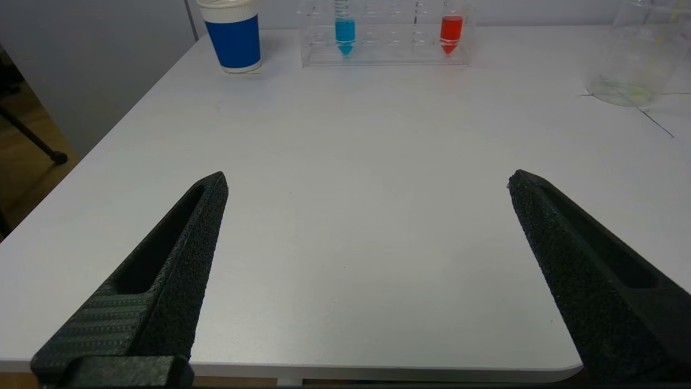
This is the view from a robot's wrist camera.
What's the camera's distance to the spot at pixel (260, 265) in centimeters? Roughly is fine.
About 26 cm.
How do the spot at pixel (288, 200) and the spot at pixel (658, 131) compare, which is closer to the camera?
The spot at pixel (288, 200).
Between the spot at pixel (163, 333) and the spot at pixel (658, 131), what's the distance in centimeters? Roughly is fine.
About 48 cm.
